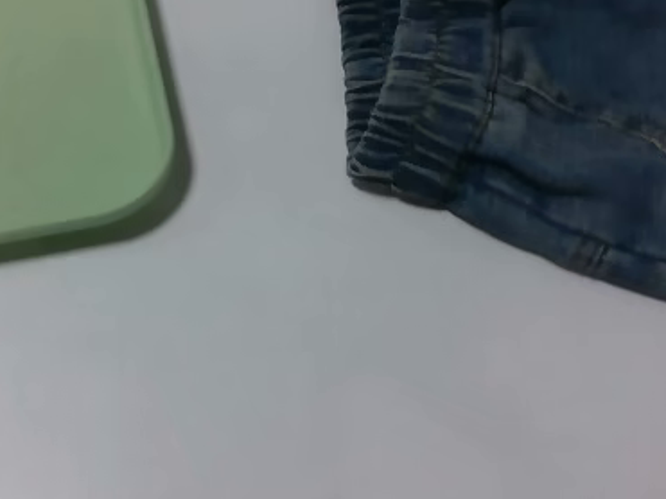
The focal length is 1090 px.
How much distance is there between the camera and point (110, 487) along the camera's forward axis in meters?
0.346

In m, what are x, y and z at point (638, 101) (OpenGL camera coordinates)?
(0.117, 0.057, -0.430)

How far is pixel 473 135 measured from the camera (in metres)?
0.402

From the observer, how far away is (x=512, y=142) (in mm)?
403

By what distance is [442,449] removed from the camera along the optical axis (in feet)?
1.186

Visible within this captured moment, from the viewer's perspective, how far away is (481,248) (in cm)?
40.1

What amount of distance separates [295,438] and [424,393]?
0.153ft

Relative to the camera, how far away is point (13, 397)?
359 mm

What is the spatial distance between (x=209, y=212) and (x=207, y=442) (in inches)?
3.49

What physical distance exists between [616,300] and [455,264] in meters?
0.057

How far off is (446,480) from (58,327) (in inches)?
5.51

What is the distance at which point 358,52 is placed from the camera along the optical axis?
43.7cm

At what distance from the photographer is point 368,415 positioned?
0.365 m

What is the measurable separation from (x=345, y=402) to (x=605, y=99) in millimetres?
163

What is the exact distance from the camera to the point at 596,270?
39.4 cm

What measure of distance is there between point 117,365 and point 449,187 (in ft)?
0.444

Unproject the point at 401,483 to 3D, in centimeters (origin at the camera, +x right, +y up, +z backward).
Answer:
(2.2, -7.5, -35.4)

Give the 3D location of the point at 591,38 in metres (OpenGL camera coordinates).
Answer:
(0.103, 0.085, -0.445)
